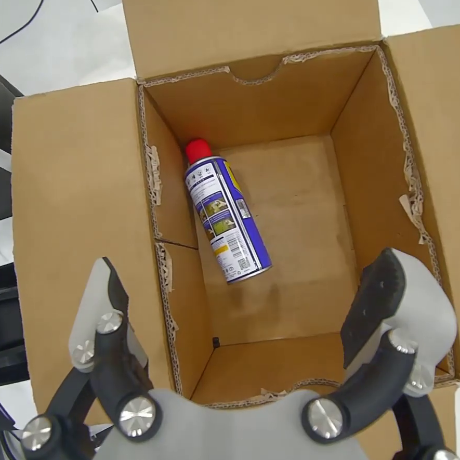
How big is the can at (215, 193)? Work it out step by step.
Physical size ≈ 19.6 cm
Edges: (192, 139), (251, 277)
Size in the image = sqrt((251 - 192)^2 + (277 - 139)^2) = 150 px
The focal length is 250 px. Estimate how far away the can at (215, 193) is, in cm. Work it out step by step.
Depth = focal length * physical size / size in the image = 250 * 19.6 / 150 = 32.7 cm
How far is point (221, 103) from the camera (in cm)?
25.7
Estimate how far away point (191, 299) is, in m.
0.281
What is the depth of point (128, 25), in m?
0.209
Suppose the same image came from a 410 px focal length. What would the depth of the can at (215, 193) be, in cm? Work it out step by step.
Depth = focal length * physical size / size in the image = 410 * 19.6 / 150 = 53.6 cm
